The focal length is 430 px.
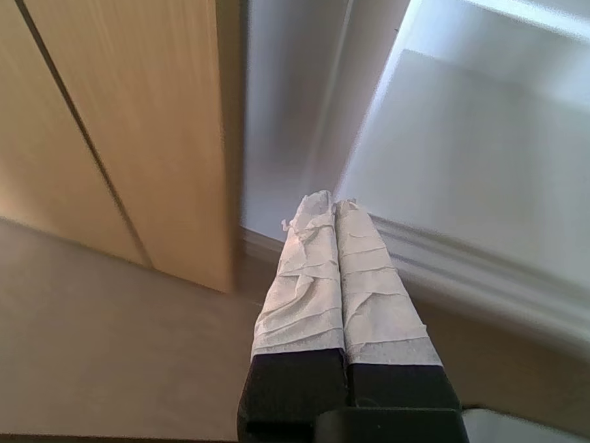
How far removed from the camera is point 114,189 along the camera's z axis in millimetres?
533

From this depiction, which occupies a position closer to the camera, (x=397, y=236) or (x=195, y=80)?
(x=195, y=80)

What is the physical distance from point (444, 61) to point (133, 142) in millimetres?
851

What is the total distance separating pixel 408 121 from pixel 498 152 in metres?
0.206

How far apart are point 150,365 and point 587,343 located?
31.76 inches

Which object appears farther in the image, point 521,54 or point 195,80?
point 521,54

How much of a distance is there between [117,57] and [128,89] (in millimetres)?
35

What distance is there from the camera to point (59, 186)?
573 millimetres

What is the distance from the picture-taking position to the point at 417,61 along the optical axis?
3.324ft

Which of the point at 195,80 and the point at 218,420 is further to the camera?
the point at 218,420

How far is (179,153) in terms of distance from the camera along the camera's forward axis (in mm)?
416

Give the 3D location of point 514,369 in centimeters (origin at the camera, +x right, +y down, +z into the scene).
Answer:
(41.6, 28.0, 80.5)

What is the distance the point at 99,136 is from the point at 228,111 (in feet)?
0.512

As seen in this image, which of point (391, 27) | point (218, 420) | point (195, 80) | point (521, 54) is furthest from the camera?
point (521, 54)

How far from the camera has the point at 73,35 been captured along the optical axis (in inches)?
12.39

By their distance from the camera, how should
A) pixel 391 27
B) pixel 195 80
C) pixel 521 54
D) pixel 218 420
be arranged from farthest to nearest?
1. pixel 521 54
2. pixel 218 420
3. pixel 391 27
4. pixel 195 80

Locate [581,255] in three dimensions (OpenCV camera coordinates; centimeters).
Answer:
(57.1, 6.8, 85.2)

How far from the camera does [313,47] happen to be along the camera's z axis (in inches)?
16.27

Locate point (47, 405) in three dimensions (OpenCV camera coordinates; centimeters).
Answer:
(-39.6, 29.4, 67.0)

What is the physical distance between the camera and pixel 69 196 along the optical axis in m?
0.590

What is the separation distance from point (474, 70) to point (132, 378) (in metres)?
0.994

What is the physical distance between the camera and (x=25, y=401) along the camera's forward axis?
2.190ft

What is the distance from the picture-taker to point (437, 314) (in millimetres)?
833
